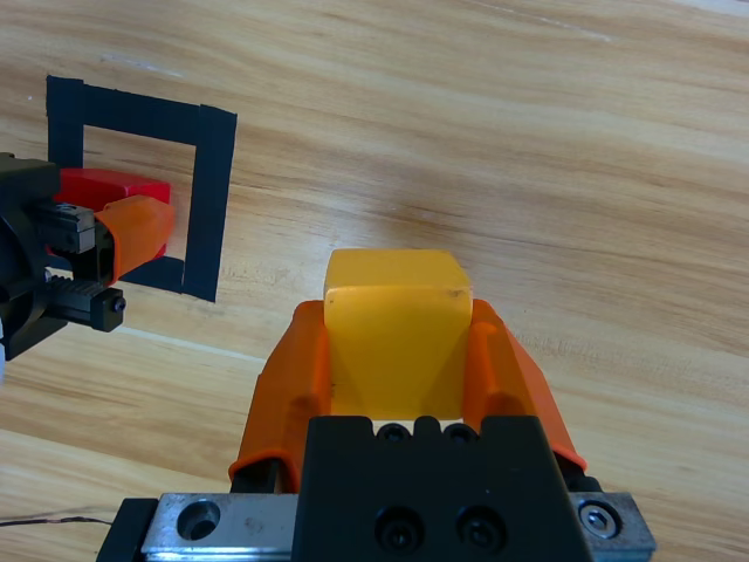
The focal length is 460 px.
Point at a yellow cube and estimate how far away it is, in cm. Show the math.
Position in the image: (399, 305)
Edges: (329, 334), (466, 334)
Apparent span = 466 - 329 = 137 px
Physical span: about 3.9 cm
Distance = focal length * physical span / apparent span = 460 * 3.9 / 137 = 13.1 cm
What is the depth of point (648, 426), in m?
0.256
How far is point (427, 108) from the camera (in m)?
0.222
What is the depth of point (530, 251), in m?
0.236
